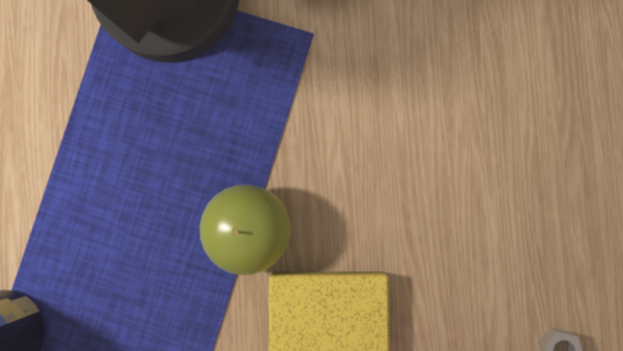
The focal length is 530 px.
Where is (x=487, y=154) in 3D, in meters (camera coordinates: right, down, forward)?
(0.172, -0.021, 0.521)

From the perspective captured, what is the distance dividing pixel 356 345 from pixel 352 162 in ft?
0.565

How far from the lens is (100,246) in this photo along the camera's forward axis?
527 mm

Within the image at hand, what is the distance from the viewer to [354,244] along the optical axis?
0.522 m

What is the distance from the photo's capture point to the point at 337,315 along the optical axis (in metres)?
0.493

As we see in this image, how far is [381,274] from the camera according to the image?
502 mm

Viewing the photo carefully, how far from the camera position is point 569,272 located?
51.4cm

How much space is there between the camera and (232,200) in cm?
45.7

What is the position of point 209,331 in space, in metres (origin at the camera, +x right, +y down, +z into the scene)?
(-0.100, 0.152, 0.520)

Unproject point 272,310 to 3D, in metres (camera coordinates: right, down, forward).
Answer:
(-0.036, 0.125, 0.495)

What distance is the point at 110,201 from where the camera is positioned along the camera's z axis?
529mm

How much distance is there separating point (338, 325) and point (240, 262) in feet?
0.375

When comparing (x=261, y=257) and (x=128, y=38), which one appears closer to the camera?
(x=261, y=257)

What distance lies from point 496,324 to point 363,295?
0.136 meters

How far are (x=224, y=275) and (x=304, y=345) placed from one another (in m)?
0.102

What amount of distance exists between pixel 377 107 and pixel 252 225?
17.7 cm

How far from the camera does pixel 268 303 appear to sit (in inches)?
20.53

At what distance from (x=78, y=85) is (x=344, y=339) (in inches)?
14.27

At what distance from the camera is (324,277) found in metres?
0.495

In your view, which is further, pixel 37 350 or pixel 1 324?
pixel 37 350

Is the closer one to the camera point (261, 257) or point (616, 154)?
point (261, 257)
